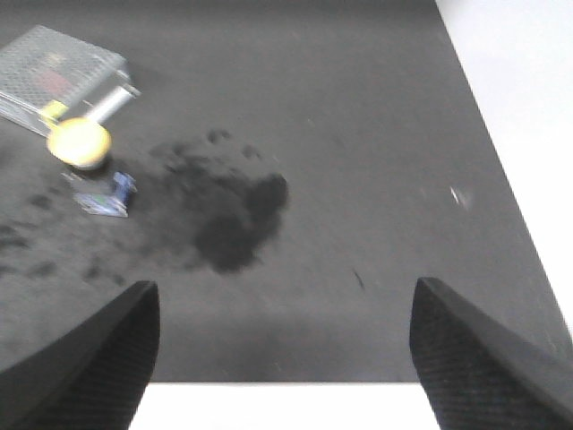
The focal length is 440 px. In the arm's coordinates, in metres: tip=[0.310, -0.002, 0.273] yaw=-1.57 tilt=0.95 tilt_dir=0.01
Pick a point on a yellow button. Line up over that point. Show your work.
Yellow button: at (81, 142)
Going straight down, the gripper lands at: (279, 413)
Gap right in the picture ≈ -0.147 m
Gap up in the picture ≈ 0.170 m
Picture right, in the arm's axes = (cos(yaw), sin(yaw)) = (cos(-1.57), sin(-1.57)) = (0.001, -1.000)
Picture up, in the arm's axes = (-sin(yaw), cos(yaw)) = (1.000, 0.001)
Move = gap right × picture right + gap up × picture up = -0.147 × (0.001, -1.000) + 0.170 × (1.000, 0.001) = (0.170, 0.147) m
New position = tip + move = (0.310, -0.002) + (0.170, 0.147) = (0.480, 0.145) m
Distance to move = √(0.170² + 0.147²) = 0.225 m
Lined up to begin with (within 0.02 m)? 0.225 ≥ 0.02, so no
